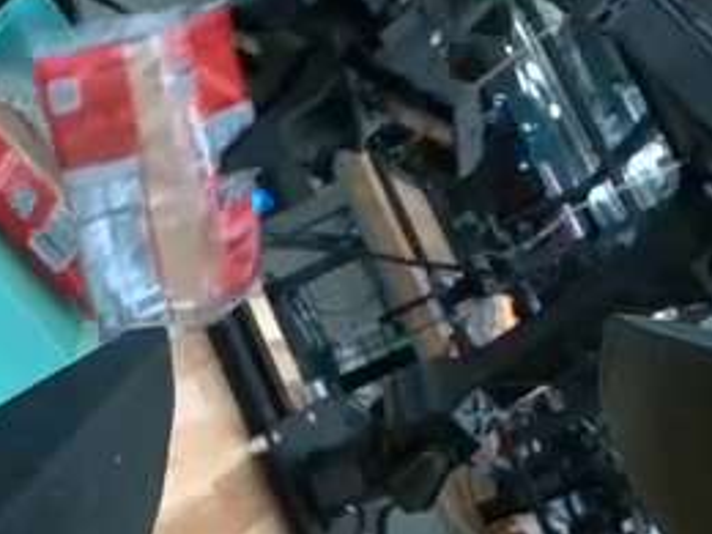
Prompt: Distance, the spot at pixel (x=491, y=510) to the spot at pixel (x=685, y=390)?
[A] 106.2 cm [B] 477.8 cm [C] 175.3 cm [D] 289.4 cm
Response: [B]

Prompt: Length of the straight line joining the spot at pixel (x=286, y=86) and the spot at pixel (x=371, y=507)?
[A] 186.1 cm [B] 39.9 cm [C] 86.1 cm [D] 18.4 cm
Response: [B]

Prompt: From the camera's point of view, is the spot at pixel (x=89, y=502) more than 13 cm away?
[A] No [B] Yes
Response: [A]

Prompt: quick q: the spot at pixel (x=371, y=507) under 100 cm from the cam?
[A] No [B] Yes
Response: [B]

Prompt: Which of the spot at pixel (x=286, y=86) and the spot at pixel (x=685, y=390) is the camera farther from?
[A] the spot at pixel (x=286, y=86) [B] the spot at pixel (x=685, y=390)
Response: [A]

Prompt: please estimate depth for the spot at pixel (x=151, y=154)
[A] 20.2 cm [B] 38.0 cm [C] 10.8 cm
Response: [B]

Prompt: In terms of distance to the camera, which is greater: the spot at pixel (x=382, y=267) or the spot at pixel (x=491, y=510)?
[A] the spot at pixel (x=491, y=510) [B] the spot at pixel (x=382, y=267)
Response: [A]

